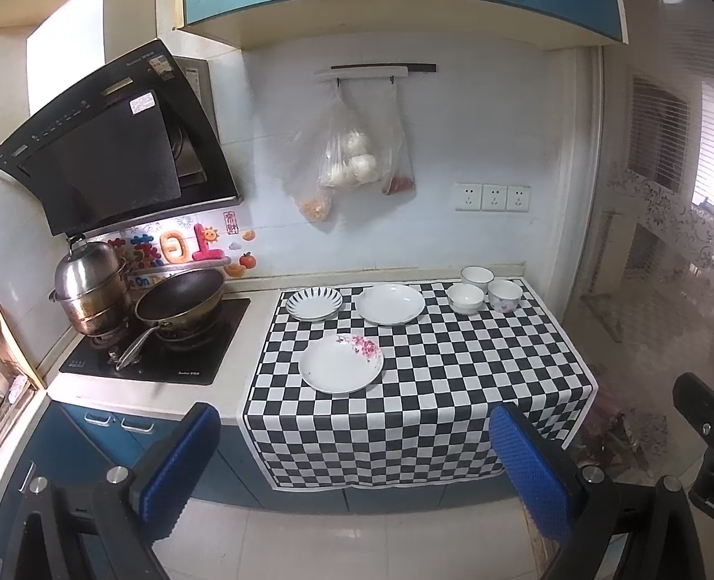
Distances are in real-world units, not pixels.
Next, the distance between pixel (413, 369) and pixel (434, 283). 39.2 cm
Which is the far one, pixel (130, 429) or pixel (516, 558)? pixel (516, 558)
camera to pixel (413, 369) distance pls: 75.6 cm
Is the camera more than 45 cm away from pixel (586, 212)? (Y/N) Y
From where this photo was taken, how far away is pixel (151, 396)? 68.7 cm
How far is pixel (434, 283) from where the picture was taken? 106.4 cm
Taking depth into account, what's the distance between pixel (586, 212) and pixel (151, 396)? 134.0 cm
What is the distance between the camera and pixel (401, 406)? 66.2 cm
